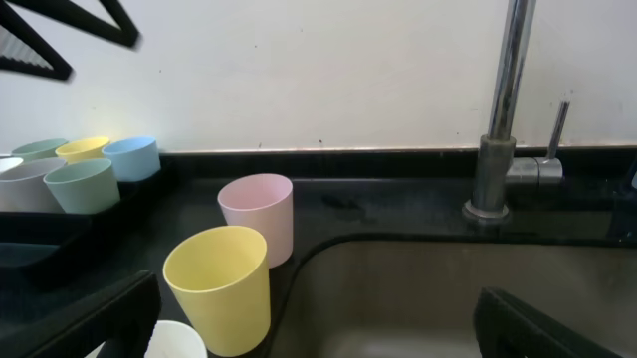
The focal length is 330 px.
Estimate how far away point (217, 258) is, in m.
0.275
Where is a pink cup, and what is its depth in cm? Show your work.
Location: (258, 215)
Endpoints: (226, 220), (293, 220)
Size in the image = 293 − 226 = 67 px
Real size ≈ 6.6 cm
Distance = focal length × real size / size in the image = 330 × 6.6 / 67 = 32.5 cm
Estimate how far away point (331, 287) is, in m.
0.313
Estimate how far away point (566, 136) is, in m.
0.434
